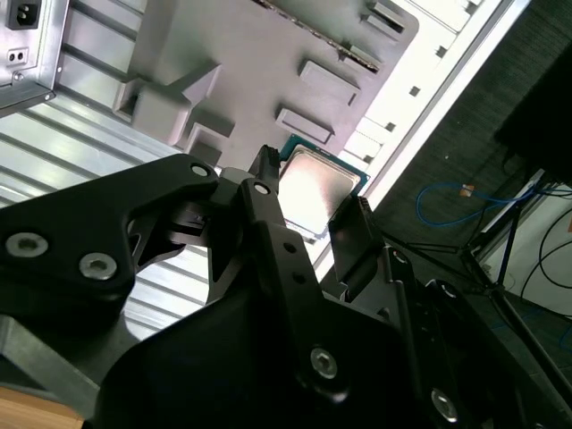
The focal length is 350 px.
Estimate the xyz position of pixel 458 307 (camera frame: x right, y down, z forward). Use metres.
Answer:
(0.053, 0.029, 0.108)

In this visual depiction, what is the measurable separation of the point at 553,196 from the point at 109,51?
137.4cm

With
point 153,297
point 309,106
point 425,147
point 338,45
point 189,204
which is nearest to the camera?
point 189,204

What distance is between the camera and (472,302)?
1.614 meters

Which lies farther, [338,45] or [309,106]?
[309,106]

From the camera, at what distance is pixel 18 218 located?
66 millimetres

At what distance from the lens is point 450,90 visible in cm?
33.9

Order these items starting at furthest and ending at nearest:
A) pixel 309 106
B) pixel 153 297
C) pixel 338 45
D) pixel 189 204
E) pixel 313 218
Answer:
pixel 153 297 > pixel 309 106 > pixel 338 45 > pixel 313 218 > pixel 189 204

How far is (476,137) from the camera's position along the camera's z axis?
4.003 ft

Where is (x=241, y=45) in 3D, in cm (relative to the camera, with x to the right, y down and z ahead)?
(-3.9, -15.0, 31.5)

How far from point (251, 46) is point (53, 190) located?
0.913ft

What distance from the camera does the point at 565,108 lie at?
1.071 m

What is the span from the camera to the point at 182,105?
0.208 m

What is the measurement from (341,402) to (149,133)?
0.644 ft

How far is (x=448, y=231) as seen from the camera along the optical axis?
141.2 centimetres

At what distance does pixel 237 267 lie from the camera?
9.8cm

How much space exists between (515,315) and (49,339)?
1.289 meters

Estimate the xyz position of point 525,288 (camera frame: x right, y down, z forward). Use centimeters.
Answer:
(95.5, 30.2, 139.3)

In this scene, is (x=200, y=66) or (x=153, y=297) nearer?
(x=200, y=66)

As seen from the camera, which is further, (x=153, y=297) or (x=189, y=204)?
(x=153, y=297)

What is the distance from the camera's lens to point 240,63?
32.2 centimetres

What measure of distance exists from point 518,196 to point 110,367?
1235 mm

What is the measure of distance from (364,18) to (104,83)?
251 millimetres
